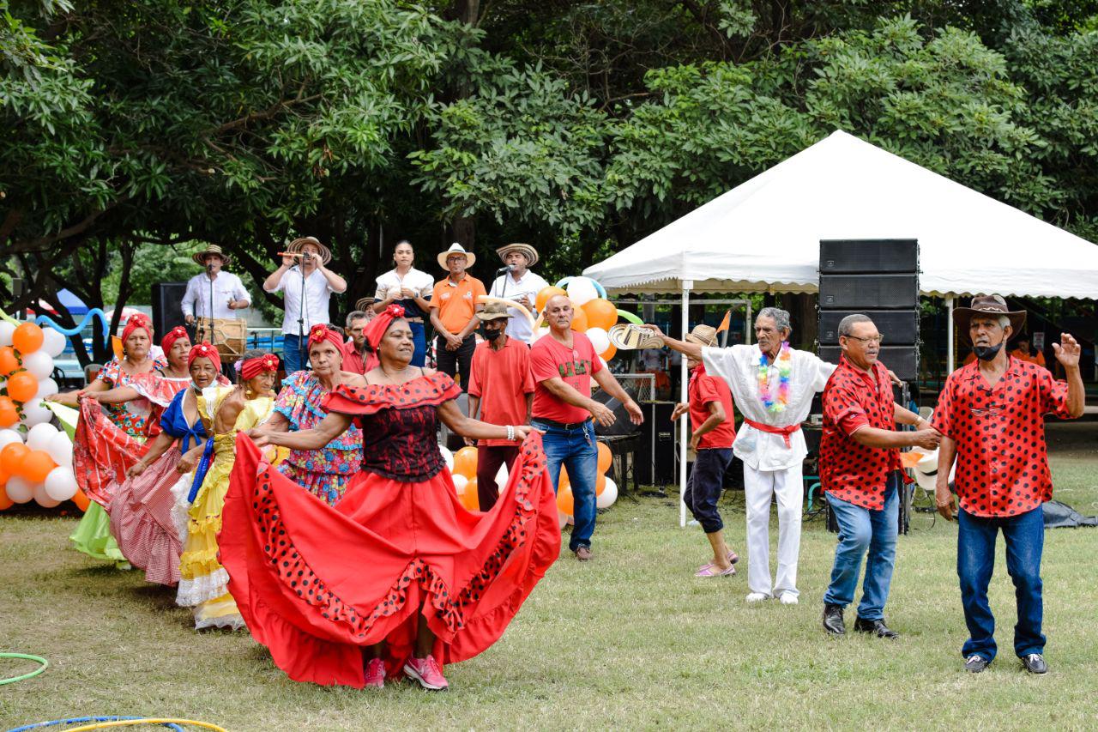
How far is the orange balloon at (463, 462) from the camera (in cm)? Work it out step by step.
Endpoints: (469, 446), (469, 479)
Physical size ~ 28.2 cm
Size in pixels = 479 - 446 = 33 px
Focal length ~ 1270 px
Depth = focal length * physical size / size in pixels = 1270 * 28.2 / 33 = 1085.3 cm
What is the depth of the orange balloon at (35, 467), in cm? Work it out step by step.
Endpoints: (44, 451), (29, 481)
Physical size ~ 30.5 cm
Size in pixels = sqrt((44 - 29)**2 + (481 - 451)**2) = 34 px
Depth = focal length * physical size / size in pixels = 1270 * 30.5 / 34 = 1139.3 cm
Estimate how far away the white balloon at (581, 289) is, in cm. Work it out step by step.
Endpoints: (566, 292), (599, 293)
Physical size ~ 32.9 cm
Size in pixels = sqrt((599 - 566)**2 + (293 - 292)**2) = 33 px
Depth = focal length * physical size / size in pixels = 1270 * 32.9 / 33 = 1266.2 cm
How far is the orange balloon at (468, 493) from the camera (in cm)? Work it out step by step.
Endpoints: (468, 480), (471, 511)
Physical size ~ 25.7 cm
Size in pixels = sqrt((471 - 468)**2 + (511 - 480)**2) = 31 px
Depth = focal length * physical size / size in pixels = 1270 * 25.7 / 31 = 1052.9 cm
